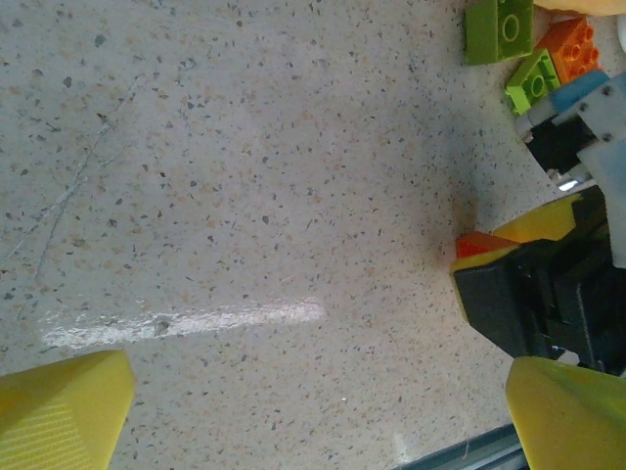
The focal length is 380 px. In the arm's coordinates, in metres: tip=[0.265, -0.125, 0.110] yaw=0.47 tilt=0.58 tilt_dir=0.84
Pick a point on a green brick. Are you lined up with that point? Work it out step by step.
Green brick: pixel (499, 24)
Going straight down, the gripper lands at: (206, 259)
Error right in the picture ~ 0.163 m
Error up in the picture ~ 0.113 m
Picture right, in the arm's axes = (cos(yaw), sin(yaw)) = (cos(0.47), sin(0.47)) = (0.892, 0.453)
Picture up, in the arm's axes = (-sin(yaw), cos(yaw)) = (-0.453, 0.892)
Move = error right * picture right + error up * picture up = 0.163 * (0.892, 0.453) + 0.113 * (-0.453, 0.892) = (0.094, 0.175) m
Target = tip + move = (0.265, -0.125) + (0.094, 0.175) = (0.359, 0.050) m
Length of the move = sqrt(0.094**2 + 0.175**2) = 0.199 m
Lined up (within 0.02 m)? 0.199 >= 0.02, so no
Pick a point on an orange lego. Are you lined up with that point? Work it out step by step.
Orange lego: pixel (568, 43)
Going straight down, the gripper lands at: (206, 259)
Error right in the picture ~ 0.231 m
Error up in the picture ~ 0.110 m
Picture right, in the arm's axes = (cos(yaw), sin(yaw)) = (cos(0.47), sin(0.47)) = (0.892, 0.453)
Picture up, in the arm's axes = (-sin(yaw), cos(yaw)) = (-0.453, 0.892)
Move = error right * picture right + error up * picture up = 0.231 * (0.892, 0.453) + 0.110 * (-0.453, 0.892) = (0.156, 0.203) m
Target = tip + move = (0.265, -0.125) + (0.156, 0.203) = (0.421, 0.078) m
Length of the move = sqrt(0.156**2 + 0.203**2) = 0.256 m
Lined up (within 0.02 m)? 0.256 >= 0.02, so no
